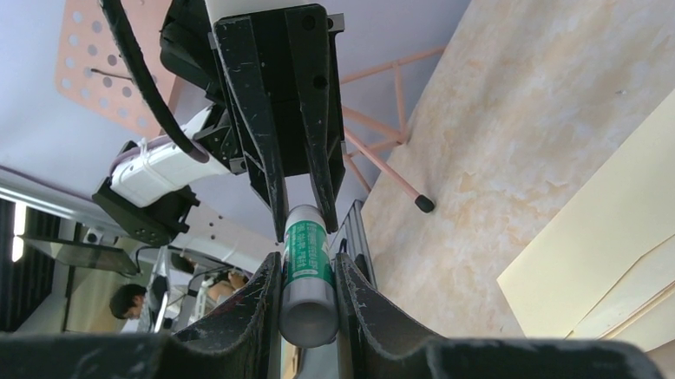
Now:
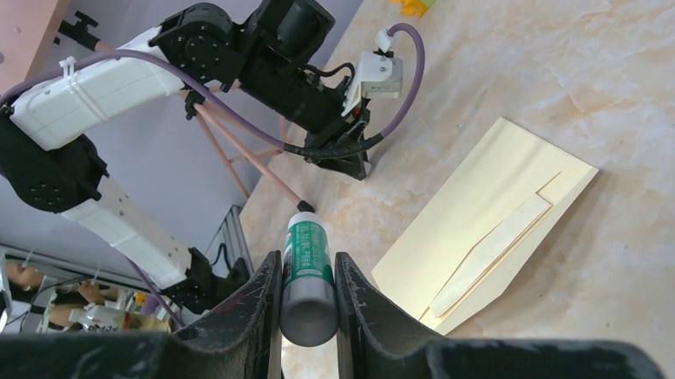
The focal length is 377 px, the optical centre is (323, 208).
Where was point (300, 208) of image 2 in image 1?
[418, 203]
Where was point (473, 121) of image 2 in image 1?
[644, 84]
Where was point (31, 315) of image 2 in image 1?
[188, 296]
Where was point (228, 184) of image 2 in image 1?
[350, 179]
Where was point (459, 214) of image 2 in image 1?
[620, 211]
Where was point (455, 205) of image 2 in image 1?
[613, 198]
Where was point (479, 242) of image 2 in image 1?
[652, 250]
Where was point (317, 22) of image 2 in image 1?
moved
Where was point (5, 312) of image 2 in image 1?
[166, 294]
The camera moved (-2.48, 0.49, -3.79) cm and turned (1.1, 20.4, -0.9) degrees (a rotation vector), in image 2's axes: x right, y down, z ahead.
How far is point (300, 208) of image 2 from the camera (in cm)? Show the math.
In image 1: (418, 203)
Lens distortion: small
With the camera's turn undone = (418, 203) rotated by (-1.1, -20.4, 0.9) degrees = (282, 211)
Disparity in x = 282 - 300 = -18 px
Pixels from centre = 282 - 323 = -41 px
Depth = (focal length · move right - pixels from centre · move ahead) / disparity = (377 · (-2.48) - (-41) · (-3.79)) / (-18) = (-934.96 - 155.39) / (-18) = -1090.35 / (-18) = 60.6 cm
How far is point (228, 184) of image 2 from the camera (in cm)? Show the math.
In image 1: (350, 179)
Lens distortion: small
With the camera's turn undone = (350, 179) rotated by (-1.1, -20.4, 0.9) degrees = (213, 185)
Disparity in x = 213 - 228 = -15 px
Pixels from centre = 213 - 323 = -110 px
Depth = (focal length · move right - pixels from centre · move ahead) / disparity = (377 · (-2.48) - (-110) · (-3.79)) / (-15) = (-934.96 - 416.9) / (-15) = -1351.86 / (-15) = 90.1 cm
